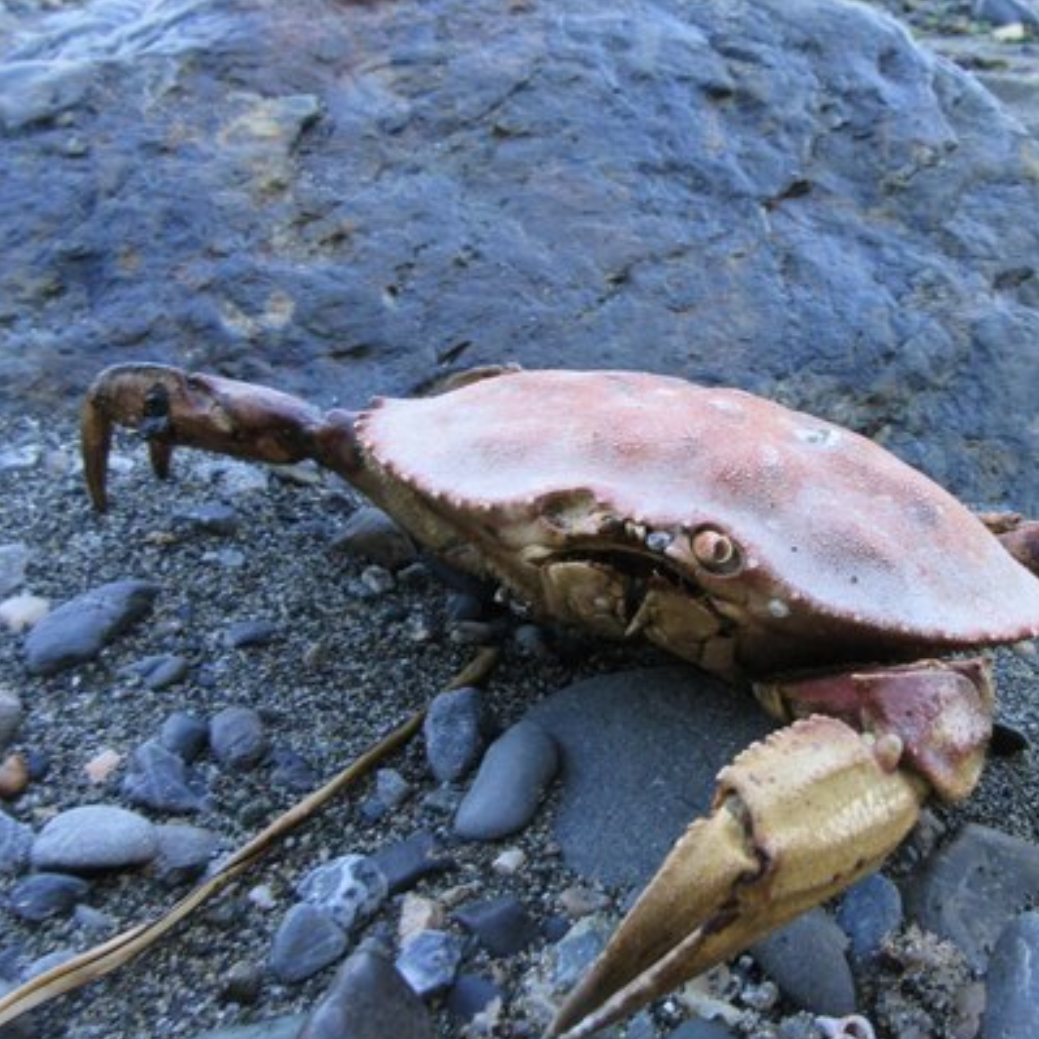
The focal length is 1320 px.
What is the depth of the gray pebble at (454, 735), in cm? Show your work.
Edges: (454, 689), (454, 782)
Actual span ≈ 2.3 cm
Span in the image = 782 - 689 = 93 px
Distance from the camera = focal length × actual span / span in the image = 1320 × 2.3 / 93 = 32.6 cm
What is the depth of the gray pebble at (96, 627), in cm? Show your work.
Edges: (22, 659), (155, 591)
Actual span ≈ 4.0 cm
Span in the image = √((155 - 22)² + (659 - 591)²) = 149 px
Distance from the camera = focal length × actual span / span in the image = 1320 × 4.0 / 149 = 35.4 cm
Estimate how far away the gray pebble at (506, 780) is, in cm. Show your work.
Edges: (540, 724), (481, 841)
Actual span ≈ 3.1 cm
Span in the image = √((540 - 481)² + (841 - 724)²) = 131 px
Distance from the camera = focal length × actual span / span in the image = 1320 × 3.1 / 131 = 31.2 cm
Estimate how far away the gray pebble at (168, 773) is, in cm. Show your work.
Edges: (121, 792), (203, 792)
Actual span ≈ 1.9 cm
Span in the image = 203 - 121 = 82 px
Distance from the camera = focal length × actual span / span in the image = 1320 × 1.9 / 82 = 30.6 cm
